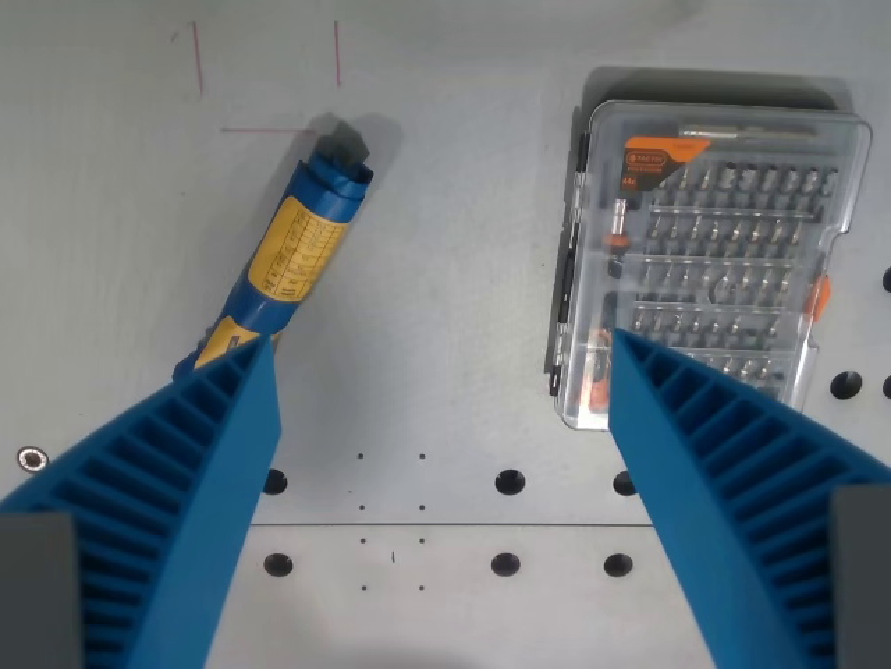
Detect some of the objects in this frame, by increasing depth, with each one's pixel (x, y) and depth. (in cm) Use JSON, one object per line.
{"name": "blue yellow cylinder", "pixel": [313, 215], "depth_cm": 39.3}
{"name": "clear screwdriver bit case", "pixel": [706, 233], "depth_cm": 42.2}
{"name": "metal nut", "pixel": [32, 459], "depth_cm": 49.0}

